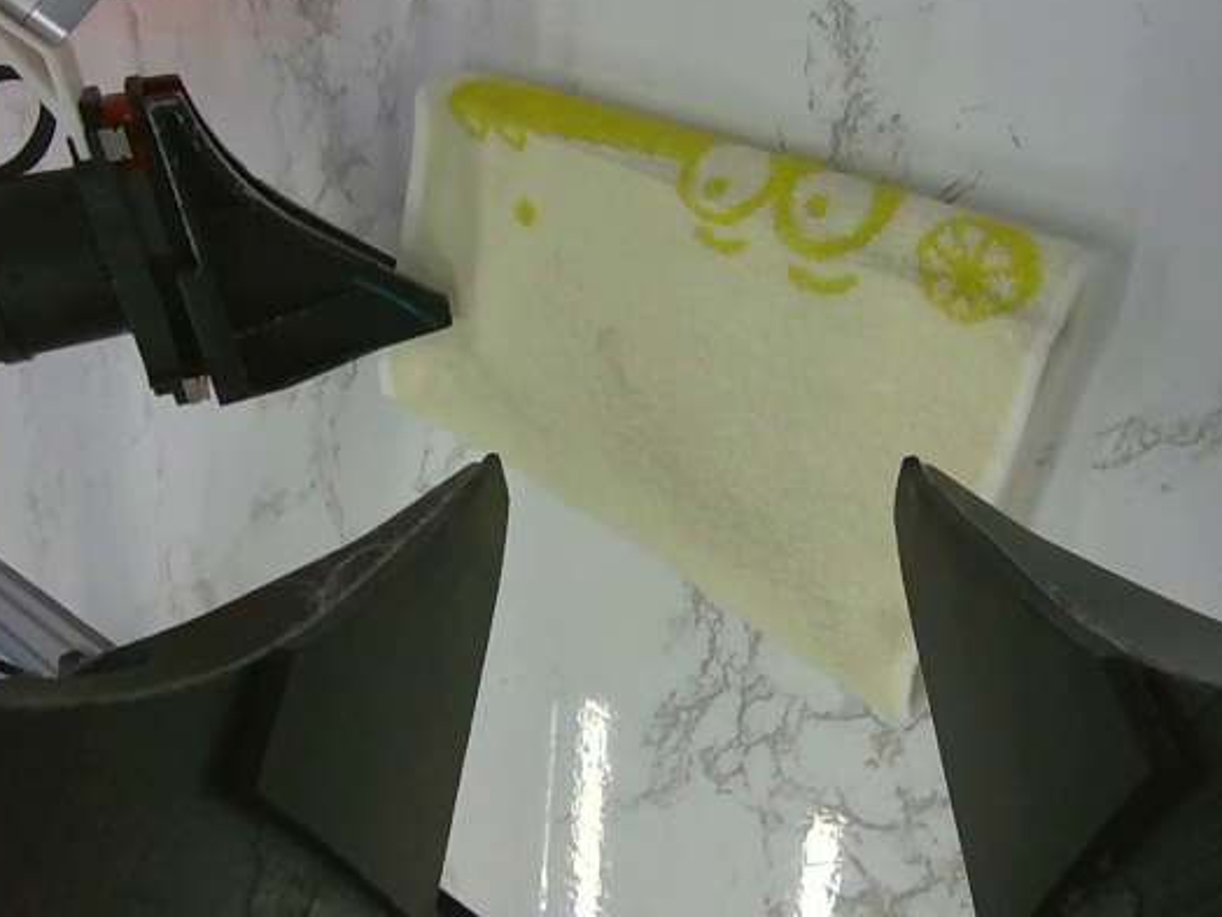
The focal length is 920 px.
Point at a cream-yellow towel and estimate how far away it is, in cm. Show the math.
Position in the image: (710, 334)
Endpoints: (619, 528), (764, 154)
Size in the image = √((764 - 619)² + (528 - 154)²) = 401 px
True size ≈ 14.0 cm
Depth = focal length × true size / size in the image = 920 × 14.0 / 401 = 32.1 cm
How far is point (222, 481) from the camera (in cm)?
49.7
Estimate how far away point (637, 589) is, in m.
0.344
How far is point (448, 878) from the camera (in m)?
0.431
